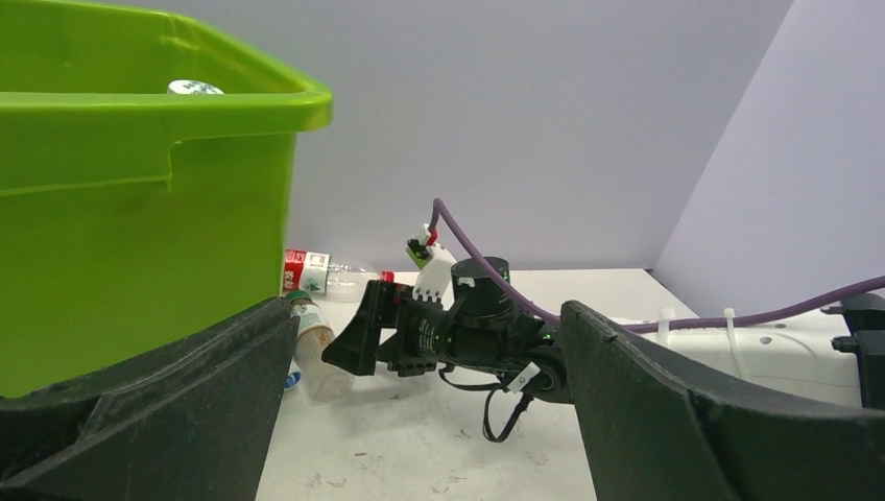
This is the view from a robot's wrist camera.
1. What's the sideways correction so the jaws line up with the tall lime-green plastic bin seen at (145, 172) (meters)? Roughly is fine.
0.14 m left, approximately.
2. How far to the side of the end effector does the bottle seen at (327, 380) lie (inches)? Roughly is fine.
Should be 5 in left.
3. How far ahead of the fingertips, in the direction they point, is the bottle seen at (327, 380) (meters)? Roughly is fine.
0.14 m more.
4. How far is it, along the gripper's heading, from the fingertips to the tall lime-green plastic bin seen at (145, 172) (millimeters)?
Something like 91 mm.
